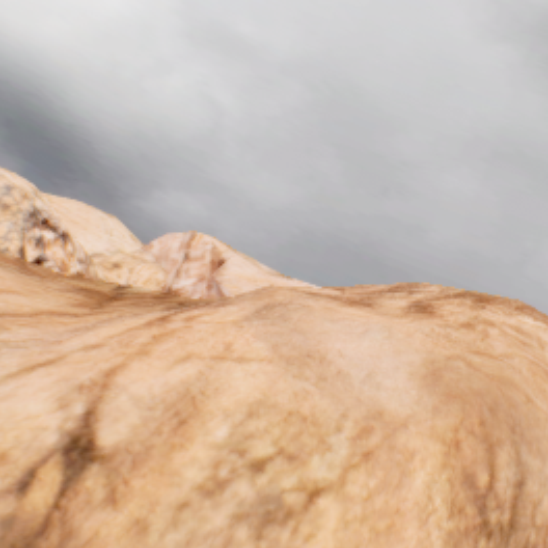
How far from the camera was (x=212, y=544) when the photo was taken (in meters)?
3.94

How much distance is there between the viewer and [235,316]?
5.94m

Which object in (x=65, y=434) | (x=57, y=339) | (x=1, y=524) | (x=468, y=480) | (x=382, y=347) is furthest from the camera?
(x=57, y=339)

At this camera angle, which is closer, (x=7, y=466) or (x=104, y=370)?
(x=7, y=466)

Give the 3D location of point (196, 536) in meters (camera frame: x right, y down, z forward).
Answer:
(-0.36, 1.37, 3.94)

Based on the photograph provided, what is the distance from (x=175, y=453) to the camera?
427 cm

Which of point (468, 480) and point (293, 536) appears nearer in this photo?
point (293, 536)

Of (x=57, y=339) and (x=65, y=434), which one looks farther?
(x=57, y=339)

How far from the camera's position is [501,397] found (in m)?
5.33

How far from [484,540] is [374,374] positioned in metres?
1.32

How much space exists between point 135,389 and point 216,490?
3.23ft

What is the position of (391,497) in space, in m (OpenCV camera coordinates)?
(0.79, 1.39, 4.40)

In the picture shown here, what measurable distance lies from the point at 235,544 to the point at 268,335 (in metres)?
1.79

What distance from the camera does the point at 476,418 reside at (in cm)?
500

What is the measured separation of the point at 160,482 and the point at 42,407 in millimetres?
991

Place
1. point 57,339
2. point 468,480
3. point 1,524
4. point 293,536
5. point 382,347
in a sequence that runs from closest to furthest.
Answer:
point 1,524
point 293,536
point 468,480
point 382,347
point 57,339

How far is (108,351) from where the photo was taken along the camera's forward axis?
17.2 ft

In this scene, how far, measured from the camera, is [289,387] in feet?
15.8

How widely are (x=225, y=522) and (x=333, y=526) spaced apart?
0.65 metres

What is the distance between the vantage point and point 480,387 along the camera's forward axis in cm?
530

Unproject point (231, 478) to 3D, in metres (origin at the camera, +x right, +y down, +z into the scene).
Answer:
(-0.19, 1.15, 4.16)

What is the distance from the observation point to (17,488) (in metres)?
3.99

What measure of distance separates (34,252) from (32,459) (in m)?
36.7
